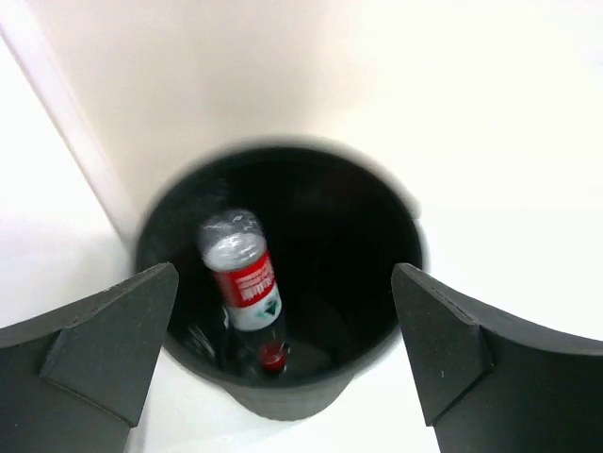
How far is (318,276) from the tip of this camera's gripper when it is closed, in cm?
34.6

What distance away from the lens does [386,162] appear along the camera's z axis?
1.917ft

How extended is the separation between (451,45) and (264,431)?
54.7 centimetres

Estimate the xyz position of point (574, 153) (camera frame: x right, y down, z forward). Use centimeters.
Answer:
(45.8, -13.3, 61.7)

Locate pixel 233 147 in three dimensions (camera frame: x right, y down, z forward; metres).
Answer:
(-0.102, -0.120, 0.528)

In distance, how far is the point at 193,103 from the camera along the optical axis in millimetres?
468

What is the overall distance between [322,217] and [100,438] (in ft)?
1.145

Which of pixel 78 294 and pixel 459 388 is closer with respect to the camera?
pixel 459 388

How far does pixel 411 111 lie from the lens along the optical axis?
0.517 meters

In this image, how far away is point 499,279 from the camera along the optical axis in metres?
0.624

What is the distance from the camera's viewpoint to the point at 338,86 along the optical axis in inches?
18.70

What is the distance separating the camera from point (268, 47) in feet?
1.400

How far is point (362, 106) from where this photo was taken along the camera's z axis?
501 mm

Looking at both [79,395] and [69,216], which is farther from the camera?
[69,216]

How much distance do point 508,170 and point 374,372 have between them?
408 mm

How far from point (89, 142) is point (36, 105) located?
76 mm

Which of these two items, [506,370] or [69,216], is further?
[69,216]

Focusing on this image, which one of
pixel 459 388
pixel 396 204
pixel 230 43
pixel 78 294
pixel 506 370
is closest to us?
pixel 506 370

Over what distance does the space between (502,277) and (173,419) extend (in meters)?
0.560

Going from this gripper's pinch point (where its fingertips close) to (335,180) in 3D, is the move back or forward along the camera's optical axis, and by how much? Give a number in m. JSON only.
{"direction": "forward", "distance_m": 0.244}

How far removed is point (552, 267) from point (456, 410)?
0.674m

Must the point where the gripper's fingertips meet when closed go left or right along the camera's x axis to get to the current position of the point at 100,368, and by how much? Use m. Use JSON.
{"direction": "left", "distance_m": 0.044}

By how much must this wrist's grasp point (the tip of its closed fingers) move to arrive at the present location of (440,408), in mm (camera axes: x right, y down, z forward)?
(44, 34, -46)

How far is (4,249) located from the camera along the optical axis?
13.48 inches

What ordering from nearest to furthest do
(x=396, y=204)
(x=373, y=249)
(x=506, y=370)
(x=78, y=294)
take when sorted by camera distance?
(x=506, y=370) → (x=396, y=204) → (x=373, y=249) → (x=78, y=294)

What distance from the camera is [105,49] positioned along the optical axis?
0.406m

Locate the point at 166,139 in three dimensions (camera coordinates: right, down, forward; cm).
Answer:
(-18.9, -12.7, 50.4)
